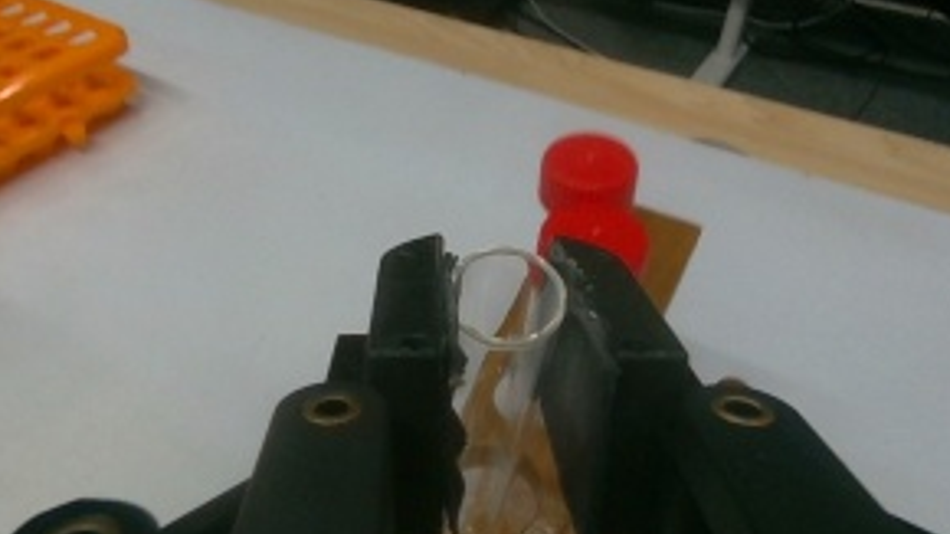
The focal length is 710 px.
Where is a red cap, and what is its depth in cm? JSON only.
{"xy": [588, 162], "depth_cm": 15.3}
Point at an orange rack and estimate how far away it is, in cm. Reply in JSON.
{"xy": [24, 80], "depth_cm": 35.2}
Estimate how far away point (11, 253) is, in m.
0.328
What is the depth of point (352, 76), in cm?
43.7
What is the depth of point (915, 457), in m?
0.243
